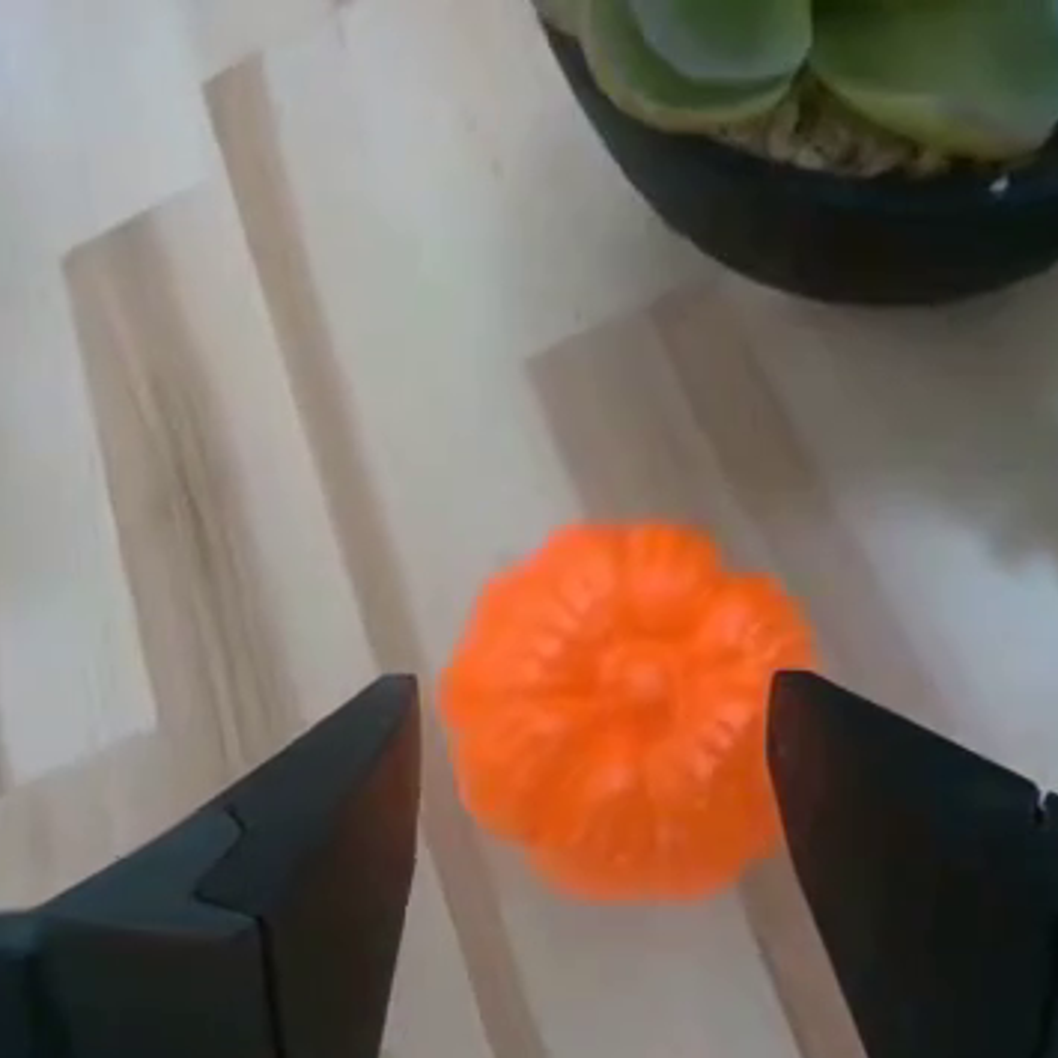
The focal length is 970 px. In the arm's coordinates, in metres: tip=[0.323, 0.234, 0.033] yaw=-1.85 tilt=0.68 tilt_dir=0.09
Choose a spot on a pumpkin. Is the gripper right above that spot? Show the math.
Pumpkin: at (627, 710)
Where the gripper would land: (614, 712)
Offset right in the image ≈ 0.001 m
Offset up in the image ≈ 0.000 m
Image right, in the arm's axes = (cos(yaw), sin(yaw)) = (cos(-1.85), sin(-1.85)) = (-0.276, -0.961)
Image up, in the arm's axes = (-sin(yaw), cos(yaw)) = (0.961, -0.276)
Move = offset right × image right + offset up × image up = 0.001 × (-0.276, -0.961) + 0.000 × (0.961, -0.276) = (0.000, -0.001) m
Goal = tip + move = (0.323, 0.234) + (0.000, -0.001) = (0.323, 0.233) m
Distance to move = √(0.000² + (-0.001)²) = 0.001 m
Lined up (within 0.02 m)? 0.001 < 0.02, so yes
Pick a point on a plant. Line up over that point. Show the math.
Plant: at (892, 120)
Where the gripper would land: (614, 712)
Offset right in the image ≈ 0.035 m
Offset up in the image ≈ 0.058 m
Image right, in the arm's axes = (cos(yaw), sin(yaw)) = (cos(-1.85), sin(-1.85)) = (-0.276, -0.961)
Image up, in the arm's axes = (-sin(yaw), cos(yaw)) = (0.961, -0.276)
Move = offset right × image right + offset up × image up = 0.035 × (-0.276, -0.961) + 0.058 × (0.961, -0.276) = (0.046, -0.050) m
Goal = tip + move = (0.323, 0.234) + (0.046, -0.050) = (0.369, 0.184) m
Distance to move = √(0.046² + (-0.050)²) = 0.068 m
Lined up before moving (within 0.02 m)? 0.068 ≥ 0.02, so no
